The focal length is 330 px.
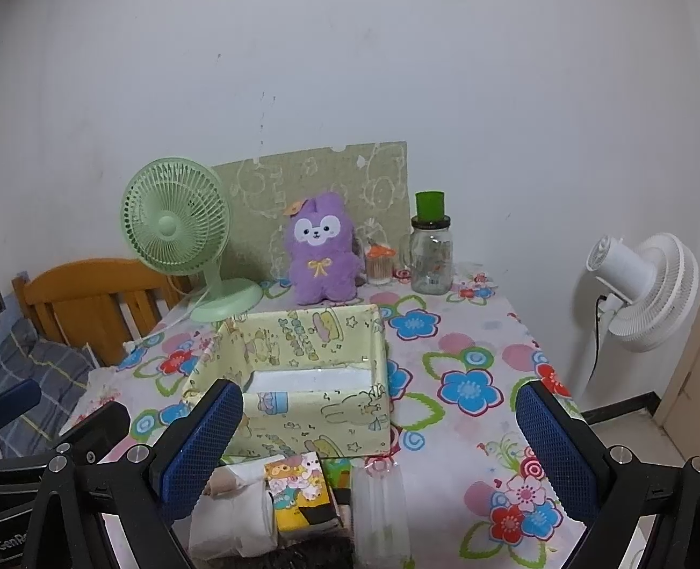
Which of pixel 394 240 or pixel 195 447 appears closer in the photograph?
pixel 195 447

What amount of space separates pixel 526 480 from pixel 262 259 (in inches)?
26.53

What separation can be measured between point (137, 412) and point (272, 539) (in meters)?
0.305

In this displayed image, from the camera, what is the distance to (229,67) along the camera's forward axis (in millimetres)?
567

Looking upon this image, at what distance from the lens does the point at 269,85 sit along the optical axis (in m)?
0.585

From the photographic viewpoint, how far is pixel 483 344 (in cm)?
44.4

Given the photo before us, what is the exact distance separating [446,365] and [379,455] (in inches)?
6.47

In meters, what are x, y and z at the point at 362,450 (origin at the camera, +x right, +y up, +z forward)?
(0.010, -0.160, 0.290)

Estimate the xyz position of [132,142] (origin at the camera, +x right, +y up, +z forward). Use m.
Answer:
(-0.549, 0.351, 0.637)

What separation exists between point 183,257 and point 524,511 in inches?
23.31

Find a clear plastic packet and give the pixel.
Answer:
[381, 517]

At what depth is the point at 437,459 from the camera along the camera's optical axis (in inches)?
11.22

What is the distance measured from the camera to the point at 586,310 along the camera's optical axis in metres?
0.737

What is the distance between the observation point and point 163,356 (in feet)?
1.679

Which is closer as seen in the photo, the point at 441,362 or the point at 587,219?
the point at 441,362

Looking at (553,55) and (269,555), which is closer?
(269,555)

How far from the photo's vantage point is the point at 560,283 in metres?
0.715

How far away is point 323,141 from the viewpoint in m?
0.633
